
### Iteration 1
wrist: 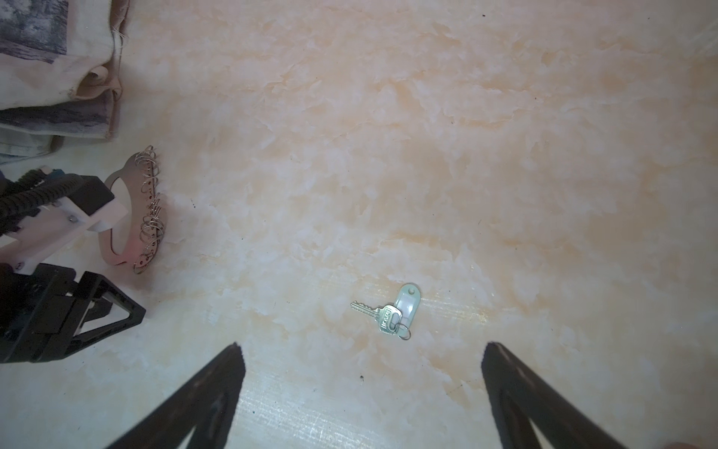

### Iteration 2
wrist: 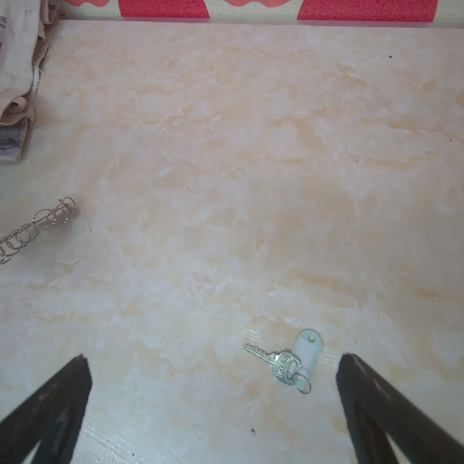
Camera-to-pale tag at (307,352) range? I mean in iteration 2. 24.2 cm
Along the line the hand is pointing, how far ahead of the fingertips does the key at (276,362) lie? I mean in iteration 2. 10.2 cm
